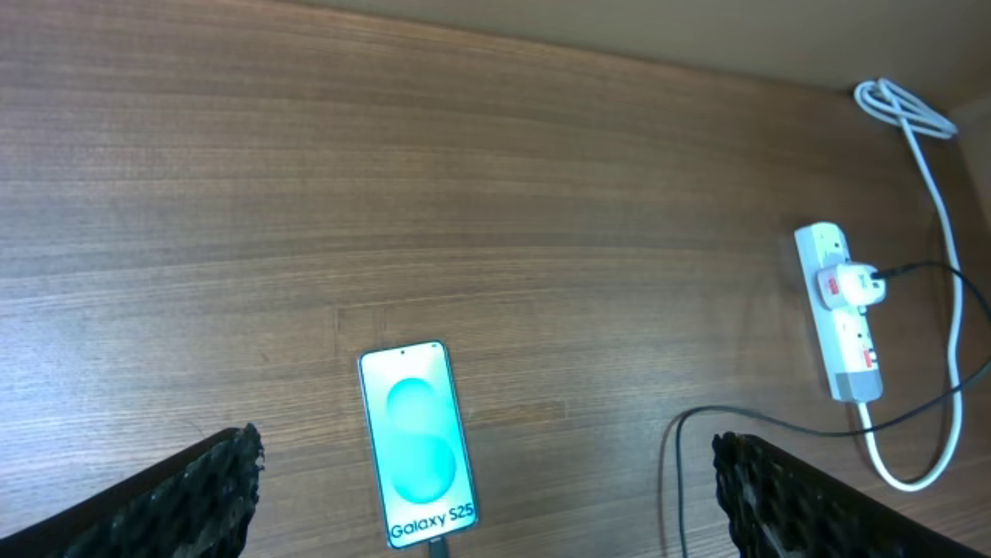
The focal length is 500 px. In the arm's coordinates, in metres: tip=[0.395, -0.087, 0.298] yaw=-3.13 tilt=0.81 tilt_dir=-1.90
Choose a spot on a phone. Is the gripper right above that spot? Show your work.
Phone: at (404, 372)
Spot straight below the gripper: (357, 437)
Gap right in the image: about 0.032 m
Gap up in the image: about 0.050 m
Image right, in the arm's axes = (cos(yaw), sin(yaw)) = (cos(-3.13), sin(-3.13)) = (-1.000, -0.012)
Image up, in the arm's axes = (-sin(yaw), cos(yaw)) = (0.012, -1.000)
Move = gap right * image right + gap up * image up = 0.032 * (-1.000, -0.012) + 0.050 * (0.012, -1.000) = (-0.031, -0.050) m
Goal = tip + move = (0.395, -0.087) + (-0.031, -0.050) = (0.364, -0.137) m
Distance to move = sqrt((-0.031)^2 + (-0.050)^2) = 0.059 m
Lined up (within 0.02 m)? 0.059 >= 0.02, so no
